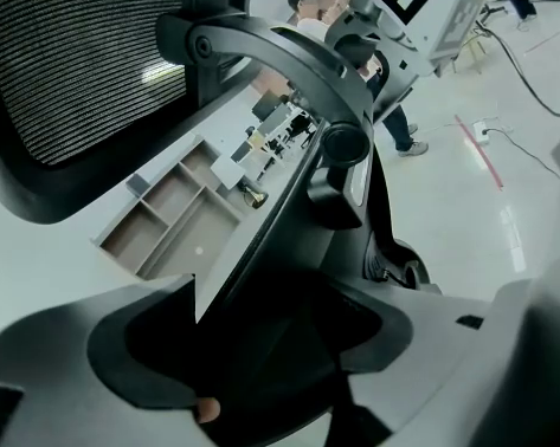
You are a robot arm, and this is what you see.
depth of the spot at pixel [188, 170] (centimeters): 91
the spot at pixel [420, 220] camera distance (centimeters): 100
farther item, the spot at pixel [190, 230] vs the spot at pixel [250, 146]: spot at pixel [250, 146]
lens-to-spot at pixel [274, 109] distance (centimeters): 264
